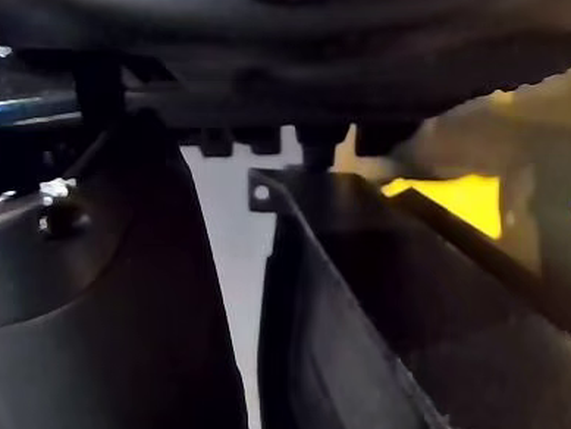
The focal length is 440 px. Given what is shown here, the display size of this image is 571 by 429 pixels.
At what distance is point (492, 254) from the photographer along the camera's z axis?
0.439 feet

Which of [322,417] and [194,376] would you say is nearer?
[194,376]

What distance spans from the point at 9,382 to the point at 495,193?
0.12m

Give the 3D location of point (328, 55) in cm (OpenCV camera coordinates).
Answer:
(0.6, -2.3, 6.3)

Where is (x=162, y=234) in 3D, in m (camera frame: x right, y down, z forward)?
(-0.016, 0.003, 0.057)

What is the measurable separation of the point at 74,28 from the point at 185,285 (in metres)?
0.04

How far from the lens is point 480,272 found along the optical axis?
9.9 cm

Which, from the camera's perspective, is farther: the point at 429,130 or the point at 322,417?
the point at 429,130

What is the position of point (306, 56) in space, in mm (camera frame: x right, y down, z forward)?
(3, -23, 63)

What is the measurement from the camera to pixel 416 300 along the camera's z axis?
0.282 feet

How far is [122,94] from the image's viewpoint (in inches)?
2.69

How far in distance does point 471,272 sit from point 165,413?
0.07 meters

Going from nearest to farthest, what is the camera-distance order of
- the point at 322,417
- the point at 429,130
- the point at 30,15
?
the point at 30,15 < the point at 322,417 < the point at 429,130

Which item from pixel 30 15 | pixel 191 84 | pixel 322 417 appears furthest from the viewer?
pixel 322 417

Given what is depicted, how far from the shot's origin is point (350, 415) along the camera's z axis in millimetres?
92

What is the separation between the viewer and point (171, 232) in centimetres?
5.8

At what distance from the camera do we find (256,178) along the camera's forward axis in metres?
0.16

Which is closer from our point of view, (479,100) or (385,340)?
(385,340)

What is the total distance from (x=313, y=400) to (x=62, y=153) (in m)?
0.08

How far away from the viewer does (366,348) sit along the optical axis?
0.08 meters

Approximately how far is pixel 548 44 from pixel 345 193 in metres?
0.07

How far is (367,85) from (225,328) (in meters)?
0.05

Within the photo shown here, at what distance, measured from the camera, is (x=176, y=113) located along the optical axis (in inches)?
3.35
